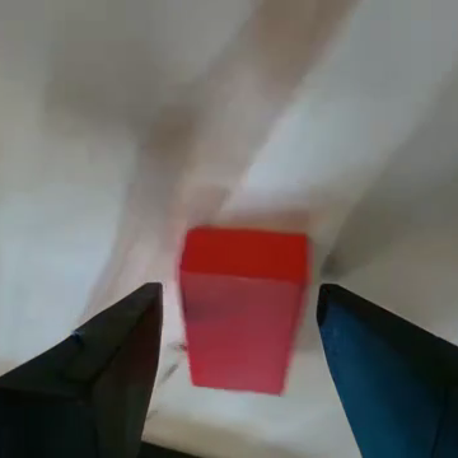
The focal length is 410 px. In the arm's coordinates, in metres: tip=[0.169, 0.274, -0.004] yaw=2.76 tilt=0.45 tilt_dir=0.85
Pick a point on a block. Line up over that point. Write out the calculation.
Block: pixel (238, 305)
Spot straight below the gripper: (248, 304)
Offset right in the picture ≈ -0.003 m
Offset up in the picture ≈ 0.006 m
Picture right, in the arm's axes = (cos(yaw), sin(yaw)) = (cos(2.76), sin(2.76)) = (-0.928, 0.372)
Picture up, in the arm's axes = (-sin(yaw), cos(yaw)) = (-0.372, -0.928)
Move = offset right * picture right + offset up * picture up = -0.003 * (-0.928, 0.372) + 0.006 * (-0.372, -0.928) = (0.001, -0.007) m
Goal = tip + move = (0.169, 0.274) + (0.001, -0.007) = (0.170, 0.267) m
Length of the move = sqrt(0.001^2 + (-0.007)^2) = 0.007 m
Lined up to begin with (within 0.02 m)? 0.007 < 0.02, so yes
